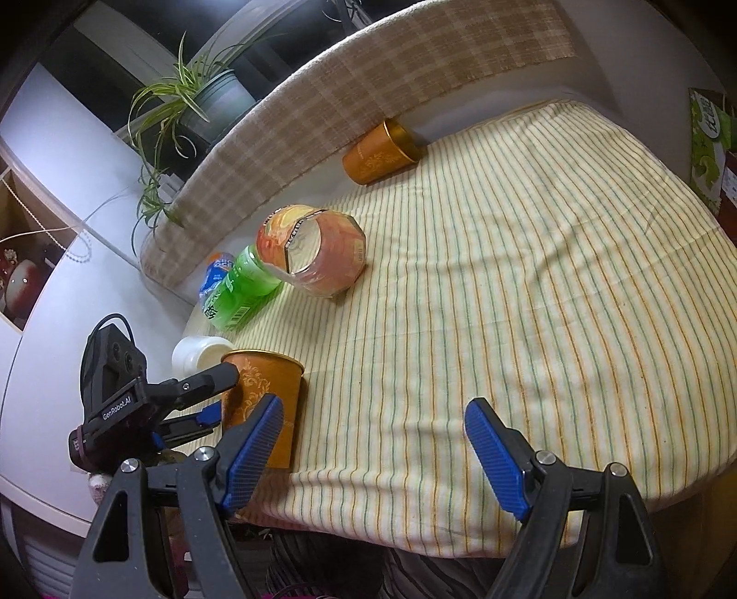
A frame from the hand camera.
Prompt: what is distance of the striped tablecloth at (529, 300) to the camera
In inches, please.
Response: Depth: 6.2 inches.

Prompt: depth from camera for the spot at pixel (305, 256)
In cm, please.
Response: Around 22.7 centimeters.

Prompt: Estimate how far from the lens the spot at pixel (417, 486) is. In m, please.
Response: 0.141 meters or so.

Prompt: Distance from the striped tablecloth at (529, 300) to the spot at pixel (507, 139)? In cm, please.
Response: About 20.4 centimeters apart.

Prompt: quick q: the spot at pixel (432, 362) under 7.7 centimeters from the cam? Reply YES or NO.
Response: NO

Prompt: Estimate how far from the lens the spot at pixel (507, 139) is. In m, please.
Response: 0.235 meters from the camera.

